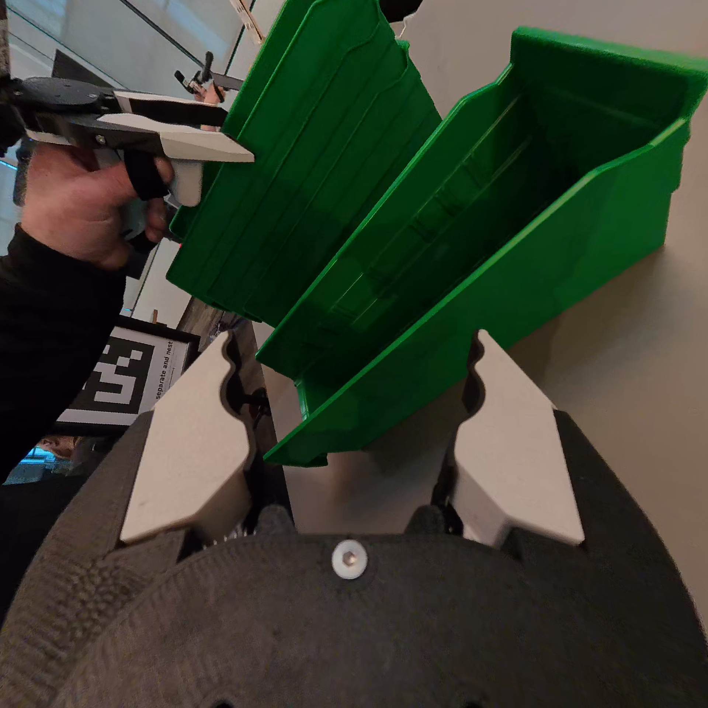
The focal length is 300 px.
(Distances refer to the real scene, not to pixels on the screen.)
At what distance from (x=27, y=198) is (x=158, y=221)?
0.085 m

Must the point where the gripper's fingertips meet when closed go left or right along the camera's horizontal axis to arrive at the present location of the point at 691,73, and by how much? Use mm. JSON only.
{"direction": "right", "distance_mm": 104}

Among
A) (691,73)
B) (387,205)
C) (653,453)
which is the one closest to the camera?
(691,73)

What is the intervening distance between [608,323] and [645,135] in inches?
3.67

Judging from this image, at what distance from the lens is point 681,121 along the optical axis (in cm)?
9.7

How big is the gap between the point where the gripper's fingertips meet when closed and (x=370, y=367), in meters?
0.026

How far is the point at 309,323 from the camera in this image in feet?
0.850

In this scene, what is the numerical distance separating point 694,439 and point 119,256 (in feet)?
1.413

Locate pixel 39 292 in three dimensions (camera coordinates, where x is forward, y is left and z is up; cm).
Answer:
(25.9, 27.5, 5.4)

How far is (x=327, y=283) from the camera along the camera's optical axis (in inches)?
9.12

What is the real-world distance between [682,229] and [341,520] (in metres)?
0.322

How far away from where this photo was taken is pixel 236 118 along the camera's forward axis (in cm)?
26.7

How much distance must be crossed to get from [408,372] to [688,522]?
0.467 feet

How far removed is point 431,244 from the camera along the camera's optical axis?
0.225m

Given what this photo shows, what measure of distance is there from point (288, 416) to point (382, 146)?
32.7 cm

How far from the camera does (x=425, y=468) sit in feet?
0.775

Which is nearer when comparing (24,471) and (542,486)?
(542,486)

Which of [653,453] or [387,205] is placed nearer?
[653,453]

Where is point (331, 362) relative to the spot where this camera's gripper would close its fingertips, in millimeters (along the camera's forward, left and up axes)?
(148, 23, -24)

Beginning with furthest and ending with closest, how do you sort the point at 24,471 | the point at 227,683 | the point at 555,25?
the point at 24,471
the point at 555,25
the point at 227,683

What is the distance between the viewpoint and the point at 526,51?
146 mm

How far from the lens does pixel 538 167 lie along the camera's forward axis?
0.199 meters

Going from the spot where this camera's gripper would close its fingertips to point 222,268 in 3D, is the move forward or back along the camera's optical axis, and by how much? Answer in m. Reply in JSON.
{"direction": "forward", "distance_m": 0.153}

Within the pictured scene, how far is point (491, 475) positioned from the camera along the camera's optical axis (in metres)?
0.068

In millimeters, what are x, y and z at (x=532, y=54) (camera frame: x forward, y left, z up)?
(145, -87, 146)

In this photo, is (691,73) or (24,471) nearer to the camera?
(691,73)

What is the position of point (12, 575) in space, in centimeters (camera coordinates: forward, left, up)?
(21.5, 24.7, -16.0)
